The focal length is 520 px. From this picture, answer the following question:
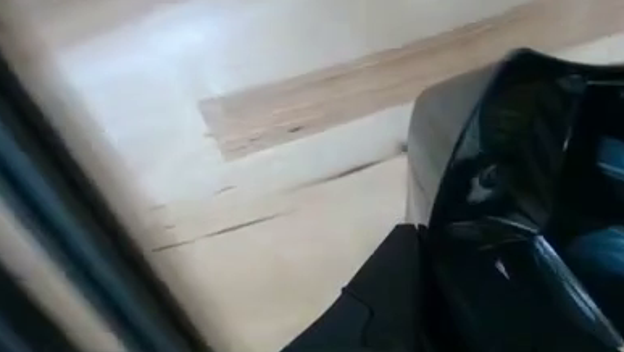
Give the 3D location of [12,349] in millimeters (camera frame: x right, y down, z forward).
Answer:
(-116, 68, 221)

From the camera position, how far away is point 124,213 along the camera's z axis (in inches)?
8.04

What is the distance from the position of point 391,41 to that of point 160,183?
0.318ft

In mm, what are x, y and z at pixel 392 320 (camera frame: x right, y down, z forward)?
(10, 18, 65)

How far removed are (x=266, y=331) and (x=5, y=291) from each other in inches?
3.98

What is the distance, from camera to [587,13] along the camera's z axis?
15.7 centimetres

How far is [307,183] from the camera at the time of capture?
0.194 meters

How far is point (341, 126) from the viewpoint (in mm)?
182

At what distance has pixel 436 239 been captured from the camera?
3.71 inches

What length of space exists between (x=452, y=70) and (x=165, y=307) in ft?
0.493

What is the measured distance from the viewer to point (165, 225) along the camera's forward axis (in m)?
0.206

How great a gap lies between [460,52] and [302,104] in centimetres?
5.5

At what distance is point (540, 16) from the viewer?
0.522 ft

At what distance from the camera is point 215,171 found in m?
0.194

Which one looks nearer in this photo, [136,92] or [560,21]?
[560,21]

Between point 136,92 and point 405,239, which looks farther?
point 136,92

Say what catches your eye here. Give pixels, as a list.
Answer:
- plate [594,197]

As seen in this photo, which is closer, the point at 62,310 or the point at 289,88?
the point at 289,88
